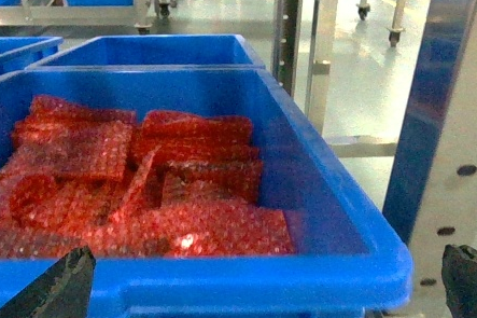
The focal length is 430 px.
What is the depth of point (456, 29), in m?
0.24
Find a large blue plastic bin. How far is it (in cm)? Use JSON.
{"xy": [157, 51], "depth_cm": 102.9}
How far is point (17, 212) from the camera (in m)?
0.37
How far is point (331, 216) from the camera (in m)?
0.24
